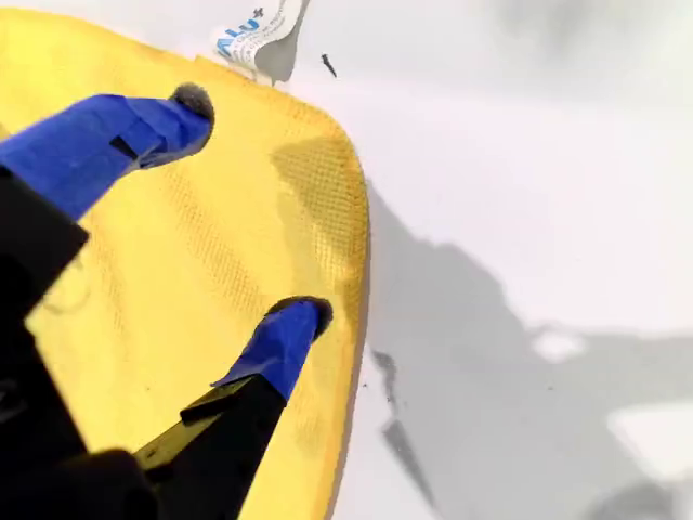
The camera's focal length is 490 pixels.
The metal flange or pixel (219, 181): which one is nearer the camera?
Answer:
This image doesn't seem to have a metal flange in it.
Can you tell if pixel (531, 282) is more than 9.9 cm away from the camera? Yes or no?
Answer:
Yes.
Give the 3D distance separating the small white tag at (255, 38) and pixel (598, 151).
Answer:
11.2 cm.
